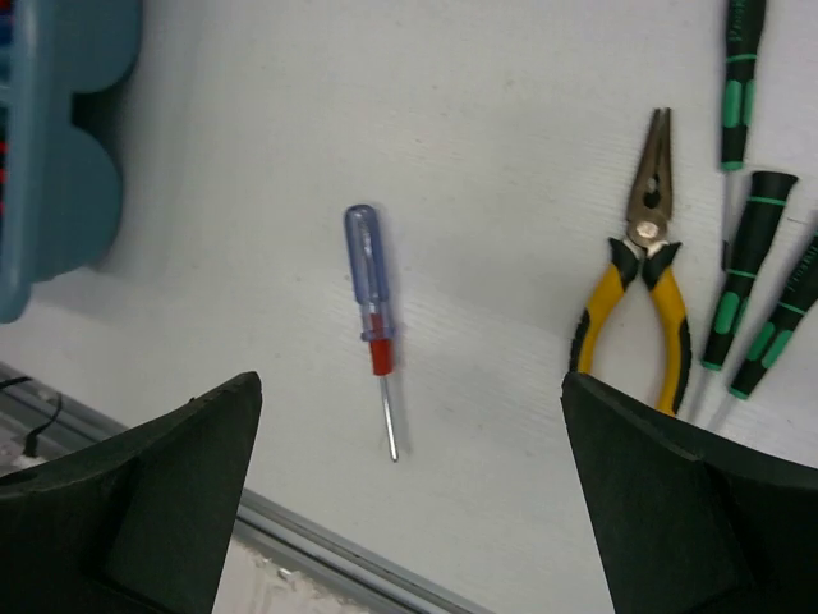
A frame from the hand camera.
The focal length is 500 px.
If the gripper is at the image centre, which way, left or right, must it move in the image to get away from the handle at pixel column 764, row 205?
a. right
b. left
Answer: b
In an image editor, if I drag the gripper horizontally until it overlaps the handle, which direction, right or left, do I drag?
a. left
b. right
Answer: b
